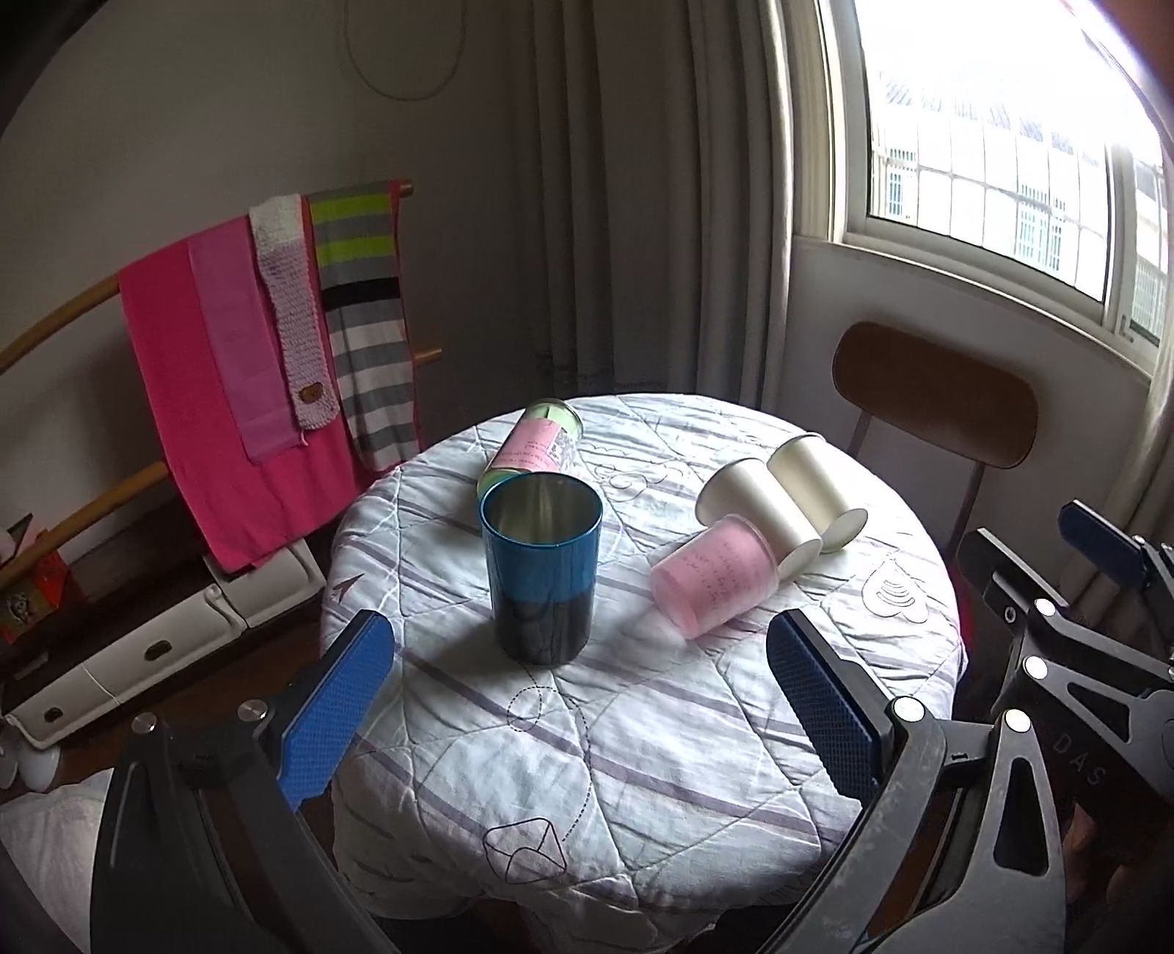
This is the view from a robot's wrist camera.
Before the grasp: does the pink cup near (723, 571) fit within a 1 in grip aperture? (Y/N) N.
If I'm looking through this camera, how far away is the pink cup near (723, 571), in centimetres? Approximately 26.3 cm.
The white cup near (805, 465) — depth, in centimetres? Approximately 34.3 cm.
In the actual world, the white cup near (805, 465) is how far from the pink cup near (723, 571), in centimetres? Approximately 14.5 cm.
